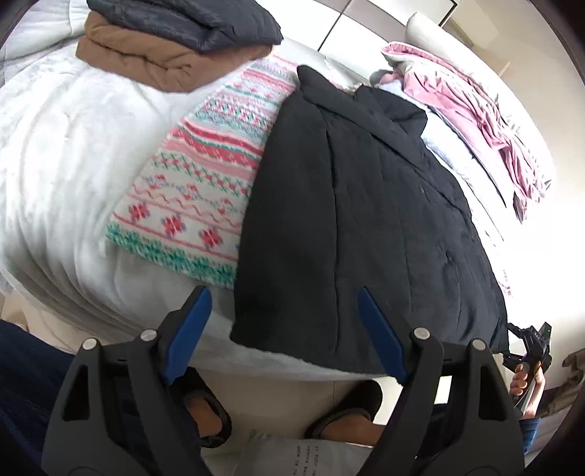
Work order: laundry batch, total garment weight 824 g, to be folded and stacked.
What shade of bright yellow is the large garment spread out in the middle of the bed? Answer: It isn't yellow; it's dark grey or black.
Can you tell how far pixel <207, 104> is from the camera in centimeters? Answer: 24.9 cm
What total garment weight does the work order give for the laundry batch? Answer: The work order gives a total garment weight of 824 g.
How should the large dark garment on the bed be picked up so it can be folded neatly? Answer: Grip it gently by its edges or corners and keep the fabric smooth while lifting.
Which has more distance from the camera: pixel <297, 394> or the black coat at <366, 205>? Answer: Pixel <297, 394>
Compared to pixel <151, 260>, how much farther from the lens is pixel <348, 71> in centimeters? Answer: 96.2 cm
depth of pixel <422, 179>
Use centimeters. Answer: 42.0 cm
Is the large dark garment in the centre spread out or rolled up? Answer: It is spread out flat over the bed.
